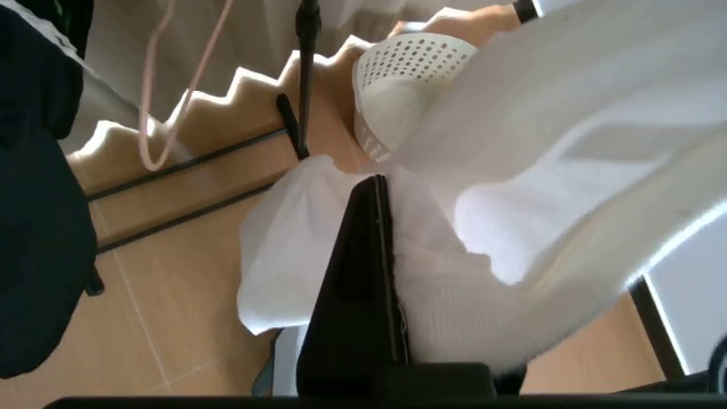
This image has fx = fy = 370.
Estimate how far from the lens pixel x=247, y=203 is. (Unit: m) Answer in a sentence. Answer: From the viewpoint of this photo, pixel x=247, y=203 is 1.251 metres away.
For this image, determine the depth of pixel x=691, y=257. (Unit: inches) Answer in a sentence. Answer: In camera coordinates, pixel x=691, y=257 has a depth of 47.6 inches.
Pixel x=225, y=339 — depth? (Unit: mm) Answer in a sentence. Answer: The depth of pixel x=225, y=339 is 1210 millimetres.
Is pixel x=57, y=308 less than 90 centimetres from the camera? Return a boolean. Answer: true
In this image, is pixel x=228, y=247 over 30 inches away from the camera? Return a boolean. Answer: true
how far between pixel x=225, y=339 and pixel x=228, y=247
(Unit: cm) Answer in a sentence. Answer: The direct distance between pixel x=225, y=339 and pixel x=228, y=247 works out to 29.8 centimetres.
